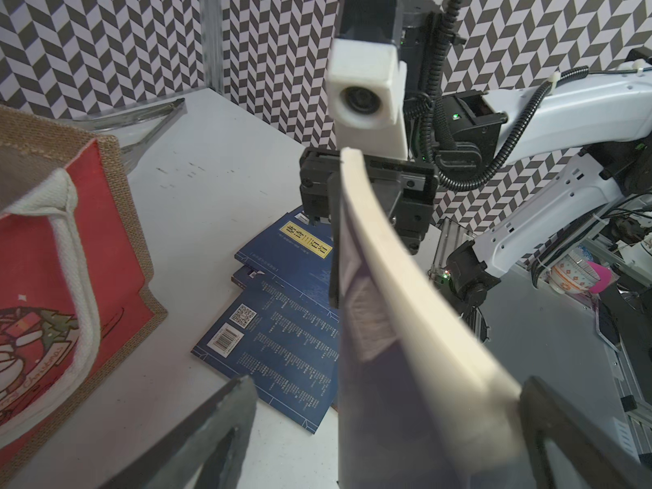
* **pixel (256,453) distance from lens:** 13.0 inches.
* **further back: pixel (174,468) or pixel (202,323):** Pixel (202,323).
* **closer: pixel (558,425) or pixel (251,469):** Pixel (558,425).
